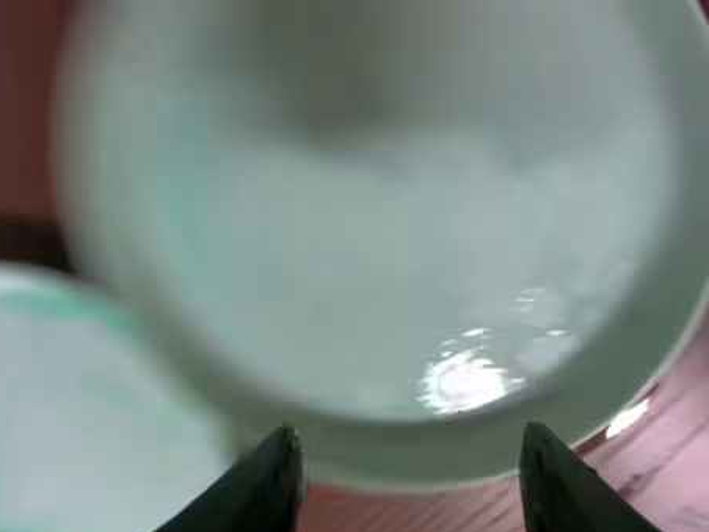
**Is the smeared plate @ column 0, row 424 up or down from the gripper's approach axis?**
Down.

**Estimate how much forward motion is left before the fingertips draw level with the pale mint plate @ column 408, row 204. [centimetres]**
8.7 centimetres.

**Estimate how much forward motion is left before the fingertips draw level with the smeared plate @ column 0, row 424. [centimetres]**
9.0 centimetres.

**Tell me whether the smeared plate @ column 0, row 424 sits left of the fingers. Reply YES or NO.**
YES.

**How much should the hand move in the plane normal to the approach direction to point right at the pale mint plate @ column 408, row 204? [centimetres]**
Right: 0.1 centimetres, up: 2.5 centimetres.

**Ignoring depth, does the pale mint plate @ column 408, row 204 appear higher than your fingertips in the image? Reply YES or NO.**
YES.

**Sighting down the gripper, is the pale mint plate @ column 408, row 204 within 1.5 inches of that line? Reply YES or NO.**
YES.

